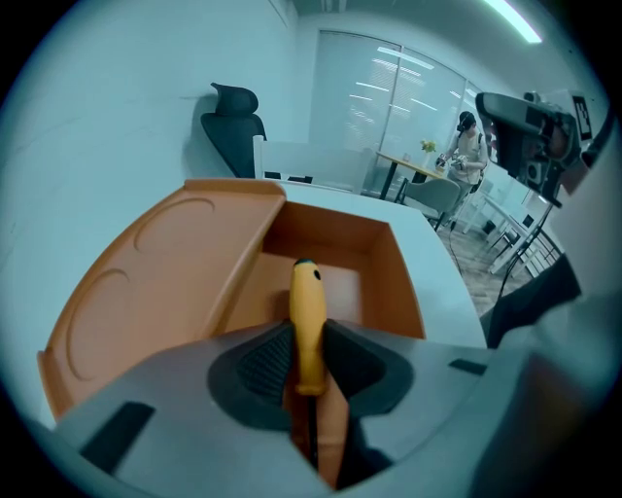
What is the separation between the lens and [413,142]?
5.181 feet

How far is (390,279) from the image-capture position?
119mm

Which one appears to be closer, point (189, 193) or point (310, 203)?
point (189, 193)

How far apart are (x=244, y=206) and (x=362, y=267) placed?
141 millimetres

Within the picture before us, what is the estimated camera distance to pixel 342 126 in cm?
168.3

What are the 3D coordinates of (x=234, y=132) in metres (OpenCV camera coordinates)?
(-0.357, -0.564, 0.554)

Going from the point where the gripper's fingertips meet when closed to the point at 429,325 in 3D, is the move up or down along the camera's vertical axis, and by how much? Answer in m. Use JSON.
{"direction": "down", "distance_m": 0.027}

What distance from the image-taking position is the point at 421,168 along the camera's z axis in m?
1.131

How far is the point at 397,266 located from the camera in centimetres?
11.1

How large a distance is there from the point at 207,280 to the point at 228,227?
47 millimetres

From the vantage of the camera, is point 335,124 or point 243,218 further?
point 335,124

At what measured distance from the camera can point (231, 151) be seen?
54.6 cm

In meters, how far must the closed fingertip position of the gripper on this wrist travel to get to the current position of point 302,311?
0.016

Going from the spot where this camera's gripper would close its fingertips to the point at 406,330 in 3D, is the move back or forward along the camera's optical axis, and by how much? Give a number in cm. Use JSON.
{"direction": "back", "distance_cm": 2.9}

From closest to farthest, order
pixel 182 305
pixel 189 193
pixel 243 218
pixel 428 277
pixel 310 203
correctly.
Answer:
pixel 182 305
pixel 243 218
pixel 189 193
pixel 428 277
pixel 310 203

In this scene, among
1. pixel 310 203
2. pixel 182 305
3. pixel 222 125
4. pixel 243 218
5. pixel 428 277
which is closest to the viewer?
pixel 182 305

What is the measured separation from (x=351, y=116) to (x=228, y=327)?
2.477 m

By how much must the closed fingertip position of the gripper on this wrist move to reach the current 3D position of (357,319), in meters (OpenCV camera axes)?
(0.037, 0.011, 0.013)

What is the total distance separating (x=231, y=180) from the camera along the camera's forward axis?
139 mm

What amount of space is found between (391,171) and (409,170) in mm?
724

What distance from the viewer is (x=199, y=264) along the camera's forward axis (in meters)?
0.080

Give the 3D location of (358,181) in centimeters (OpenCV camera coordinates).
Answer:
(15.4, -21.0, 41.7)

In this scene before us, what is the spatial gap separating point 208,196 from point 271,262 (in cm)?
10.0

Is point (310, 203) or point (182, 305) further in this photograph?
point (310, 203)

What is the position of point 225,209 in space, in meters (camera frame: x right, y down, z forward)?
(-0.075, -0.036, 0.121)

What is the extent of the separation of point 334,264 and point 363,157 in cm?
37.0

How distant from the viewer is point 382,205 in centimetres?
30.2
